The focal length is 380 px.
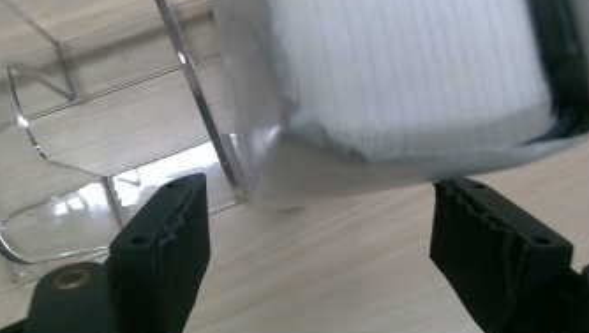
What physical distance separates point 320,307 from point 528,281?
0.20 meters

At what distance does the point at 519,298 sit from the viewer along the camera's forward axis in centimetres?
7.1

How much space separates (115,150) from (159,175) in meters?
0.03

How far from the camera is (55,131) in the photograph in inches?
9.28

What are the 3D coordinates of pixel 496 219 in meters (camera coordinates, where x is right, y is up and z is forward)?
(0.041, -0.011, 0.079)

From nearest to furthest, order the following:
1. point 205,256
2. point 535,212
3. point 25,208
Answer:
point 205,256, point 25,208, point 535,212

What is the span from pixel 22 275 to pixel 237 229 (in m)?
0.13

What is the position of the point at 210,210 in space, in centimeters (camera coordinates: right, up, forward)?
(-5.4, -2.8, 24.5)

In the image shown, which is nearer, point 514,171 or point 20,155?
point 20,155

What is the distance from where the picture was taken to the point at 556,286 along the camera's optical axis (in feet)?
0.23

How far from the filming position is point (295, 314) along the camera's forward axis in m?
0.25

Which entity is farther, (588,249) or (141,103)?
(588,249)

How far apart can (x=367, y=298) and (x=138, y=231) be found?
0.21 meters

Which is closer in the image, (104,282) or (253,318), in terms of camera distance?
(104,282)

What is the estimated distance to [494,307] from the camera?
78 mm

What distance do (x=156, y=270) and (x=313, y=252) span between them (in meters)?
0.19

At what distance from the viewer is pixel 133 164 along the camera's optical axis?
0.24 metres

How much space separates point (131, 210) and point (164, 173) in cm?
3.1

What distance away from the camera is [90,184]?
236 mm

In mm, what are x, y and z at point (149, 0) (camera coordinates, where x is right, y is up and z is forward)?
(-96, 109, 251)

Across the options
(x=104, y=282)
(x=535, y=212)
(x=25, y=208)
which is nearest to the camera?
(x=104, y=282)

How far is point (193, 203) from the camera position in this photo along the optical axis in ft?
0.29

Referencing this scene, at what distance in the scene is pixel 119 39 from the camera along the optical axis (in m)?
0.25
